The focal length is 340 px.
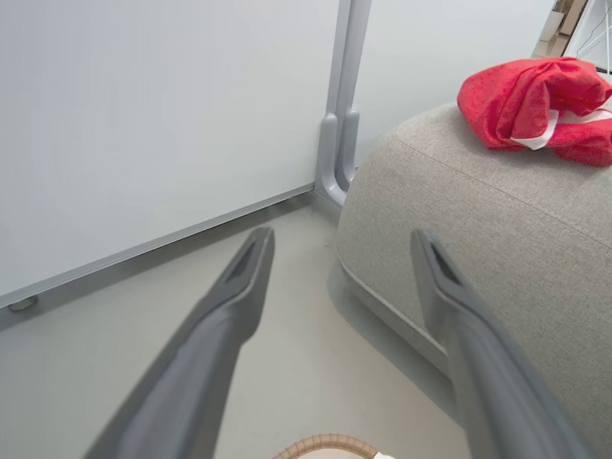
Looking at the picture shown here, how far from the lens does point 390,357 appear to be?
0.535 metres

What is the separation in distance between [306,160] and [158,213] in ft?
1.032

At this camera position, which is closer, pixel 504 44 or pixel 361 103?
pixel 361 103

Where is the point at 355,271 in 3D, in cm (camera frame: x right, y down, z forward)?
(7.5, 6.2, 50.3)

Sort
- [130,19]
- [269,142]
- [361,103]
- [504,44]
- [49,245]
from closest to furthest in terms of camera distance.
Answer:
[130,19] → [49,245] → [269,142] → [361,103] → [504,44]

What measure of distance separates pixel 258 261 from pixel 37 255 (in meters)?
0.532

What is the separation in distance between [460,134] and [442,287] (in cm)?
37.3

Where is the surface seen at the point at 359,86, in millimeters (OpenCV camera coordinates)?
(114, -307, 705)

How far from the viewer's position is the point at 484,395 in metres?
0.062

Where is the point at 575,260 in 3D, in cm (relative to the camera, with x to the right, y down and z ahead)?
(24.9, 2.9, 29.0)

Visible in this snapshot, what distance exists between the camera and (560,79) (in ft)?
0.951

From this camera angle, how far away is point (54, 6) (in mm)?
348

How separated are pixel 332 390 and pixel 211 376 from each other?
0.473m

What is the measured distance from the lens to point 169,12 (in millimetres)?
418

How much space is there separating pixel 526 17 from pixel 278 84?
3.206 ft

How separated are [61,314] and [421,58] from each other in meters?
0.894

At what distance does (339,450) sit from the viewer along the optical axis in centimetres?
30.8

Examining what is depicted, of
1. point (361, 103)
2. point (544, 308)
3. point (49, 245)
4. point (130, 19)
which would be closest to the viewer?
point (544, 308)

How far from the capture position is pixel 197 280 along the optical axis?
625 millimetres

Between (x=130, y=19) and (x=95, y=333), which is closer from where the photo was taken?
(x=130, y=19)

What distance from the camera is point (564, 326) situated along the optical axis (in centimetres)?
29.9

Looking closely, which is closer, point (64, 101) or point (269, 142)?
point (64, 101)

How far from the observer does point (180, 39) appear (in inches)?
17.45
